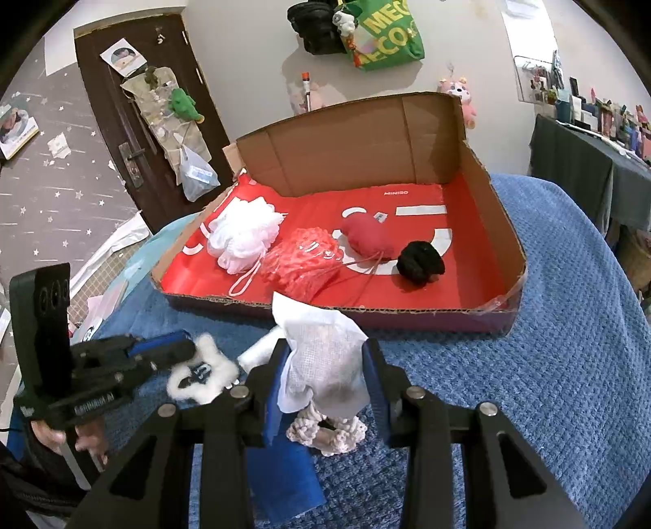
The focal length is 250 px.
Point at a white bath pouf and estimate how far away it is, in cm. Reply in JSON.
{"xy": [244, 240], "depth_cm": 25.9}
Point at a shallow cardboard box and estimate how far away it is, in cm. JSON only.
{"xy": [407, 313], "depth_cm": 14.0}
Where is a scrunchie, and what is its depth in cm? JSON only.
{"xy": [203, 372], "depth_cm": 17.0}
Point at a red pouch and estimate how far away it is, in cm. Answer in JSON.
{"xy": [365, 240], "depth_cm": 22.8}
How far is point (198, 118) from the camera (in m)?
1.075
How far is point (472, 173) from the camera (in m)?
0.215
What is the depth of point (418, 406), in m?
0.068
